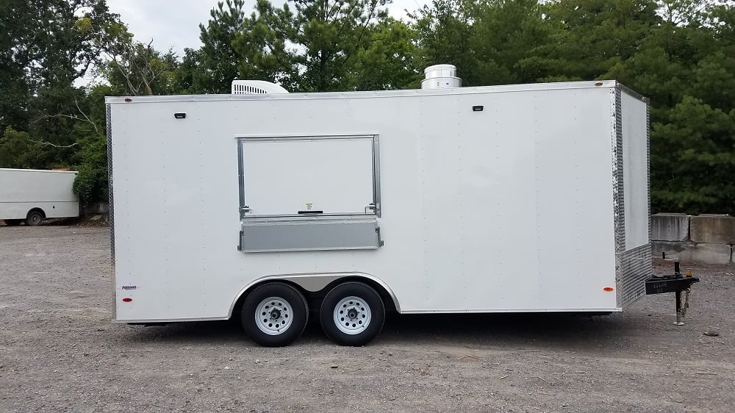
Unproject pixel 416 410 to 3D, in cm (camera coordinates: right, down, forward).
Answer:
(38, 160, 458)

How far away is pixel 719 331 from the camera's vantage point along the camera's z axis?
6.97 meters

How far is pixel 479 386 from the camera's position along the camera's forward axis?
506 centimetres

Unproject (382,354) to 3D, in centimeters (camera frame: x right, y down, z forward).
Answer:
(16, 154, 609)

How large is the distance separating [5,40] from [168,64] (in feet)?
41.9

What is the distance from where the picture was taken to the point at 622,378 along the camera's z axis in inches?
208

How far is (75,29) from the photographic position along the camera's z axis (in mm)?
38719

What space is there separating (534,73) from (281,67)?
705 cm

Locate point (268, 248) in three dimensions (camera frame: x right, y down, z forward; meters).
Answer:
(-1.06, 0.45, 6.24)

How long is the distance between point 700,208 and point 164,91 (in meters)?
26.9

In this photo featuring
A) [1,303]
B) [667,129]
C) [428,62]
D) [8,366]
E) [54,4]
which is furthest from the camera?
[54,4]

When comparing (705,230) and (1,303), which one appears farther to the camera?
(705,230)

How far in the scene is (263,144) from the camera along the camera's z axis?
6.32m

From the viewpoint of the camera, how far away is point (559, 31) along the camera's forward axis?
13227mm

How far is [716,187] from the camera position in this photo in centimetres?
1140

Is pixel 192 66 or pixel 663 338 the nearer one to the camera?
pixel 663 338

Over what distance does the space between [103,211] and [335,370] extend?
77.8 feet

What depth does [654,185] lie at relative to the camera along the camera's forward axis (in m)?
12.2

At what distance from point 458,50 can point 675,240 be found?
659 centimetres

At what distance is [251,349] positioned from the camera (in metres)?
6.37

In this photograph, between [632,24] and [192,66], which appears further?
[192,66]

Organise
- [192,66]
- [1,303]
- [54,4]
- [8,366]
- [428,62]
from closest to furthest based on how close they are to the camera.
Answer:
[8,366]
[1,303]
[428,62]
[192,66]
[54,4]

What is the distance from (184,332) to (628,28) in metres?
10.7
